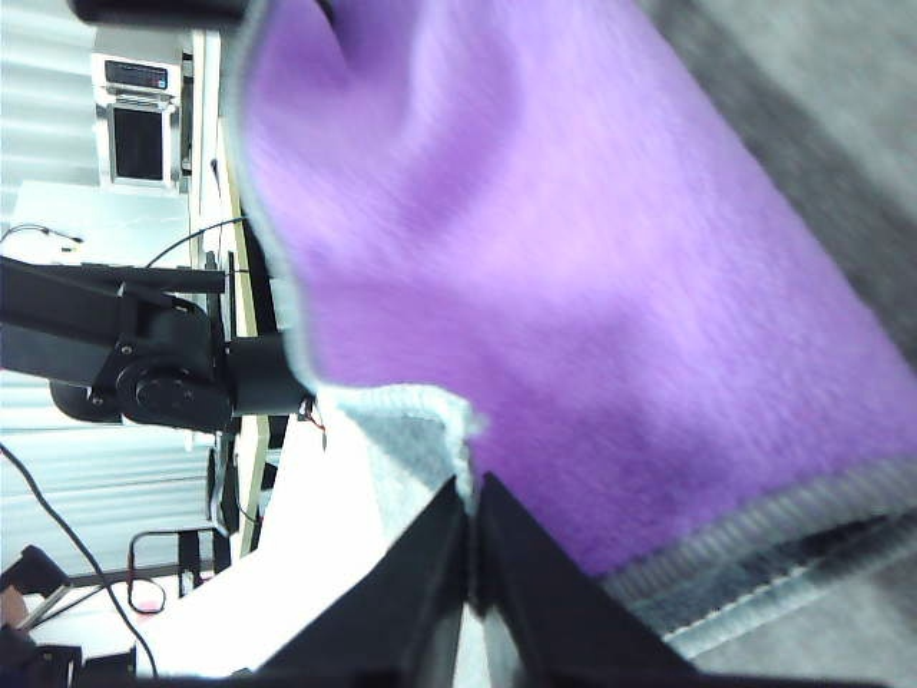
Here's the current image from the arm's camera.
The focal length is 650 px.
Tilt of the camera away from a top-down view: 67 degrees
